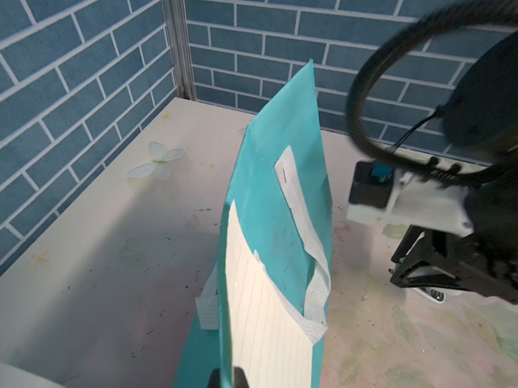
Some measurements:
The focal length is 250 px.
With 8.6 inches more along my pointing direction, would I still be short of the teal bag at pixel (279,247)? no
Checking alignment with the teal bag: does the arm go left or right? right
